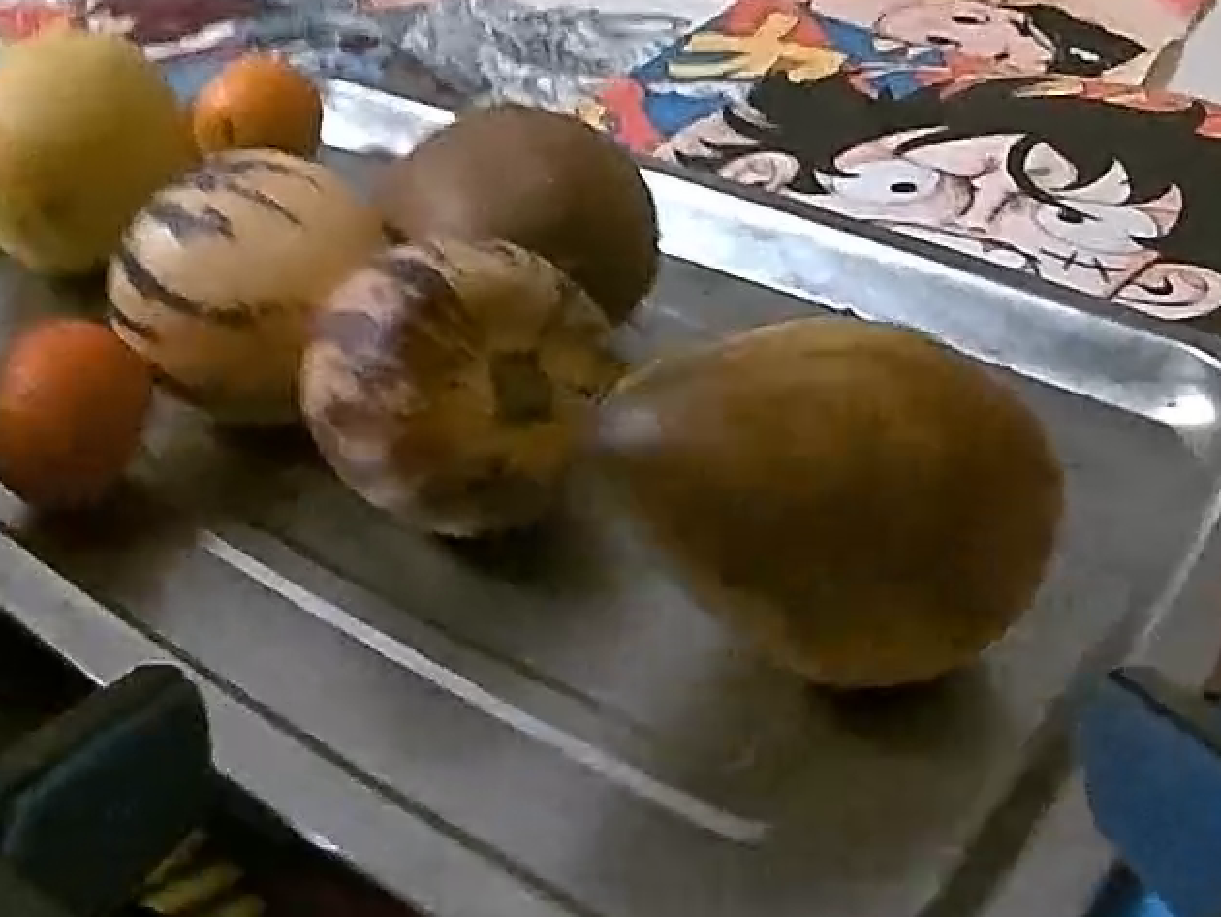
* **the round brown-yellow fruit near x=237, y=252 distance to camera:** 0.250 metres
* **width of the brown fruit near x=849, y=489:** 0.051 metres
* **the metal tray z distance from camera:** 0.184 metres
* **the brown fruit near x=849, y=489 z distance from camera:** 0.187 metres
